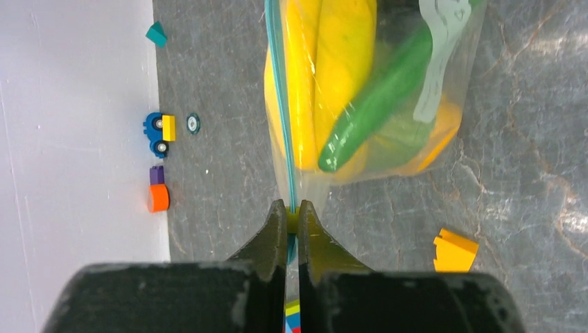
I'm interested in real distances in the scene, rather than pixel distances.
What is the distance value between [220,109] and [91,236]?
0.358m

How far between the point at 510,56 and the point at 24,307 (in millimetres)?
774

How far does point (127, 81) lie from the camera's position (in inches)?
23.66

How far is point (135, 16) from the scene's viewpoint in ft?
1.962

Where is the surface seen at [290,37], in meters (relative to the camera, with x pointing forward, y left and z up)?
(0.165, 0.005, 0.072)

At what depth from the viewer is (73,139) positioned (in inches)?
21.17

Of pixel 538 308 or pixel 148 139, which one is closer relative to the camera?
pixel 538 308

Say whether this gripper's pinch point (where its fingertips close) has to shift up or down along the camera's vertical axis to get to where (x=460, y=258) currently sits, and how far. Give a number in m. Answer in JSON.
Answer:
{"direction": "down", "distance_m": 0.070}

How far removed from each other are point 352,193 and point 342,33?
0.815 ft

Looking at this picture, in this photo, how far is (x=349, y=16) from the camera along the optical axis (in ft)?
0.548

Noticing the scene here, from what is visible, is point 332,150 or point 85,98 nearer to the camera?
point 332,150

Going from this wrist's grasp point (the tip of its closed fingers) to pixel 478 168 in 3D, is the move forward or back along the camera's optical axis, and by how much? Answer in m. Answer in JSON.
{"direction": "forward", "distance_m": 0.151}

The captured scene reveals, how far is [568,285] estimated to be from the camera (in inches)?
10.61

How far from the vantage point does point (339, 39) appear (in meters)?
0.166

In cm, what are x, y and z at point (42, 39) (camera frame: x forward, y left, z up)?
(49.1, 42.3, 21.1)

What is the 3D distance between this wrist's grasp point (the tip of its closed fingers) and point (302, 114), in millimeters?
50

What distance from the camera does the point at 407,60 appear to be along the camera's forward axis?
167 millimetres

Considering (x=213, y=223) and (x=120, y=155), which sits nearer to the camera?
(x=213, y=223)

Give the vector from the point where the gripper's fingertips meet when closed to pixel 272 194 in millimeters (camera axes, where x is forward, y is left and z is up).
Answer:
(319, 40, -24)

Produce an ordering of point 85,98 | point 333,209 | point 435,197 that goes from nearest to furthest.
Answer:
point 435,197 < point 333,209 < point 85,98

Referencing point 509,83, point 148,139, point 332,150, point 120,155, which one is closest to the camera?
point 332,150

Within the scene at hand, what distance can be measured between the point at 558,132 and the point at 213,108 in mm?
467

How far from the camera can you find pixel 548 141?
265 millimetres

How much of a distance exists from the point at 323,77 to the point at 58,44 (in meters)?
0.569

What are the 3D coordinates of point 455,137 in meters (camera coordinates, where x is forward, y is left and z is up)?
(0.309, -0.162, 0.031)

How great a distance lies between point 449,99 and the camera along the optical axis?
306 millimetres

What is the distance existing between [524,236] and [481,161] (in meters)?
0.081
